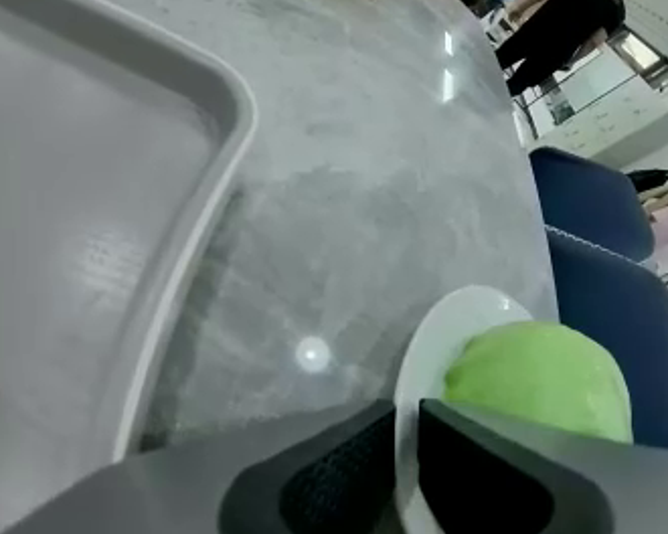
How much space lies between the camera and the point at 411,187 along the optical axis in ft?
0.600

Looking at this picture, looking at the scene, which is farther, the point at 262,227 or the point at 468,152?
the point at 468,152

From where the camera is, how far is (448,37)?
0.361 meters

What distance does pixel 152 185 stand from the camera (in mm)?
98

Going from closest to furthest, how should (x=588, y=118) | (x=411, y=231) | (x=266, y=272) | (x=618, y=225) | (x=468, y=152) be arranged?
(x=266, y=272) → (x=411, y=231) → (x=468, y=152) → (x=618, y=225) → (x=588, y=118)

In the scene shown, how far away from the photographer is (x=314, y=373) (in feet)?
0.383

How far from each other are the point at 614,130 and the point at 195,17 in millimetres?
4209

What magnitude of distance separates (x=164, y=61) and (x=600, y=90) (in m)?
5.372

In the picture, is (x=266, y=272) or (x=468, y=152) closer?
(x=266, y=272)

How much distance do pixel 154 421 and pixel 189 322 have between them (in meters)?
0.032

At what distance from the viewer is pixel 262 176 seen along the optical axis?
5.24 inches

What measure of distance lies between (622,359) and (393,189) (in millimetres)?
288

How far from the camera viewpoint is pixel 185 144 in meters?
0.105

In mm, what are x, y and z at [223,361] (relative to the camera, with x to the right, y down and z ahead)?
(-38, 31, 102)

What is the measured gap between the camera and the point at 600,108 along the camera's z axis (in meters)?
2.681

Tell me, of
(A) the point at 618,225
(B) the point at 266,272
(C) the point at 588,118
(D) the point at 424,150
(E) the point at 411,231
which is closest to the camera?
(B) the point at 266,272

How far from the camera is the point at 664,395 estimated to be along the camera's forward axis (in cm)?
16.9

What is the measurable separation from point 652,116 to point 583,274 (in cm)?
385.2

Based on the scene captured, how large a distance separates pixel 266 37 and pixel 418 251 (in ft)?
0.532

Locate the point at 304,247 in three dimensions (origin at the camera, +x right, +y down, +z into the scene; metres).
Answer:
(-0.013, -0.008, 0.133)

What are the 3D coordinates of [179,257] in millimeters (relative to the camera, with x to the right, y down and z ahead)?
(-38, -2, 74)

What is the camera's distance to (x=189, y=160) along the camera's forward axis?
0.105 meters

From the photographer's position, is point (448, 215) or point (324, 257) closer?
point (324, 257)
